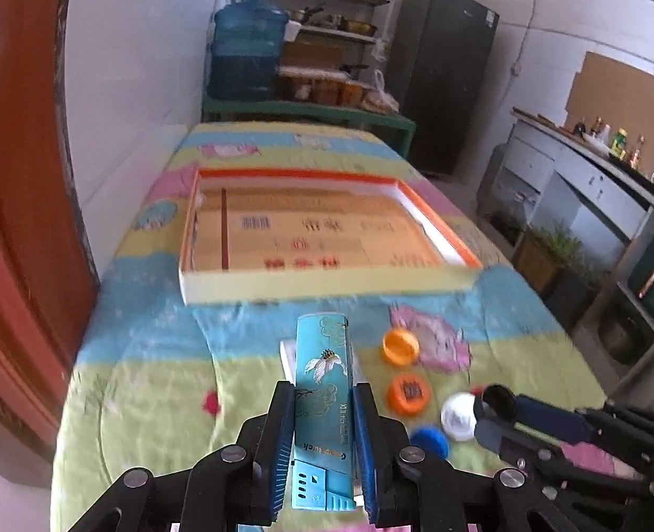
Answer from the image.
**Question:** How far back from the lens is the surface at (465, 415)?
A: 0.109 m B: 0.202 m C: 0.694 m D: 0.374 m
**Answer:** B

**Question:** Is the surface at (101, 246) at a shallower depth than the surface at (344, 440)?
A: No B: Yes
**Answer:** A

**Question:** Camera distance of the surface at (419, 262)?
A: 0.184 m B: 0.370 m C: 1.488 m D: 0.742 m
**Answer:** B

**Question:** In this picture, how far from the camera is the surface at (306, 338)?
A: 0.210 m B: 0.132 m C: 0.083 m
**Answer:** B

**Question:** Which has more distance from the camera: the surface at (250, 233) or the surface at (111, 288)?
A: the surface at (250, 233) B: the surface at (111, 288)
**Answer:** A

